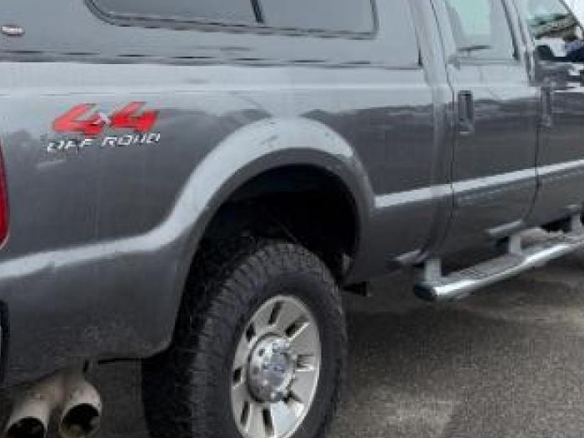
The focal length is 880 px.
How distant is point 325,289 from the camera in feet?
10.3

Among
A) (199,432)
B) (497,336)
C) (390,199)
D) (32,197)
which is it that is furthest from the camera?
(497,336)

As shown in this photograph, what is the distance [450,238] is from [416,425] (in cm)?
85

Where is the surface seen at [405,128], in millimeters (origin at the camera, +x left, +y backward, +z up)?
(-447, -3584, 365)

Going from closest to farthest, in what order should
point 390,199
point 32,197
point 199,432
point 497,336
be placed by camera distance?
point 32,197
point 199,432
point 390,199
point 497,336

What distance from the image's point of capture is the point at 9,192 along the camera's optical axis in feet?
7.02

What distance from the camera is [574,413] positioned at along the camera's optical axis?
3855mm

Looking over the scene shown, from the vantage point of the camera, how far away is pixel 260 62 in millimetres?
2959

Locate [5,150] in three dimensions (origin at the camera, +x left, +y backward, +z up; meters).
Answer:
(0.71, -2.13, 0.17)

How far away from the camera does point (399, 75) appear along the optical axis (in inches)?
143

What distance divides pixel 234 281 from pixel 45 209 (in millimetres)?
779

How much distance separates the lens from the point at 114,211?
2396mm

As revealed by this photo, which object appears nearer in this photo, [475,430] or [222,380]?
[222,380]

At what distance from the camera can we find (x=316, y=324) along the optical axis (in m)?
3.18

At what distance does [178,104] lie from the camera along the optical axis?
8.47 ft

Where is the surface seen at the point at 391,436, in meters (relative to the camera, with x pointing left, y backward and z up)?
(-0.37, -3.55, -0.83)

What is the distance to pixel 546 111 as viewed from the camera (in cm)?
467

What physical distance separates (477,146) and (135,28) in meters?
2.02

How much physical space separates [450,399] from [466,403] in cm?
7

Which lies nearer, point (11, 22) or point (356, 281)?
point (11, 22)

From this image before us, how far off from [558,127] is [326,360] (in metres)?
2.24

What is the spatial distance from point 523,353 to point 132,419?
2017mm

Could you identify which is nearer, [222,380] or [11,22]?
[11,22]
